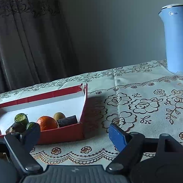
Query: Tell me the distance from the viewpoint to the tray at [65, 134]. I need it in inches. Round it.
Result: I'd say 9 inches.
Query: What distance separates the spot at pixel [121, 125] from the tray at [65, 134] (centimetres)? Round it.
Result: Somewhere around 10 centimetres.
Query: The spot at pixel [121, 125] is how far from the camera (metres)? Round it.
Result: Looks like 0.25 metres.
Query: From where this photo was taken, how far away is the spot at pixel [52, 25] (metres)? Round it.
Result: The depth is 1.15 metres.
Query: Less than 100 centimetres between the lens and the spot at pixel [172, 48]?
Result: yes
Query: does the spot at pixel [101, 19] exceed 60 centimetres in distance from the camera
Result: yes
